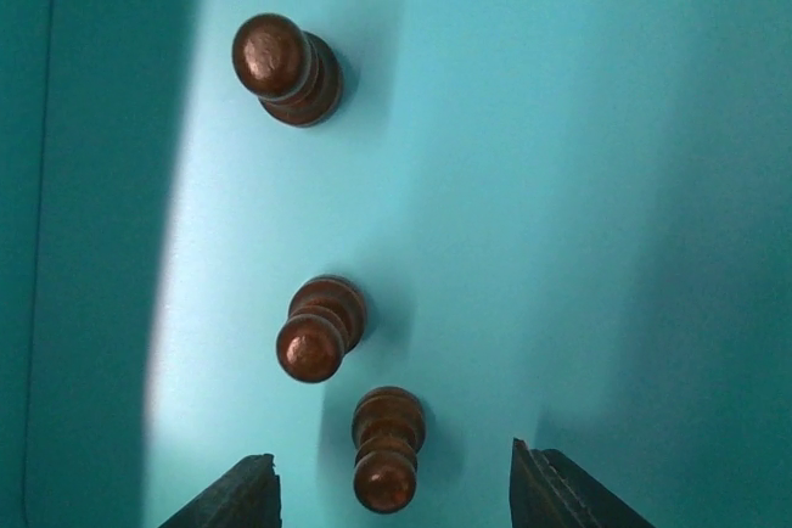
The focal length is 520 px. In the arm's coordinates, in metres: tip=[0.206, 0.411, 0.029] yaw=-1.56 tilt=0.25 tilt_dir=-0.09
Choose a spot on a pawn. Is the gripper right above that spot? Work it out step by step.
Pawn: at (387, 428)
Going straight down, the gripper lands at: (405, 482)
Error right in the image ≈ -0.004 m
Error up in the image ≈ 0.008 m
Image right, in the arm's axes = (cos(yaw), sin(yaw)) = (cos(-1.56), sin(-1.56)) = (0.011, -1.000)
Image up, in the arm's axes = (-sin(yaw), cos(yaw)) = (1.000, 0.011)
Move = error right × image right + error up × image up = -0.004 × (0.011, -1.000) + 0.008 × (1.000, 0.011) = (0.008, 0.004) m
Goal = tip + move = (0.206, 0.411) + (0.008, 0.004) = (0.214, 0.415) m
Distance to move = √(0.008² + 0.004²) = 0.009 m
Lined up (within 0.02 m)? 0.009 < 0.02, so yes
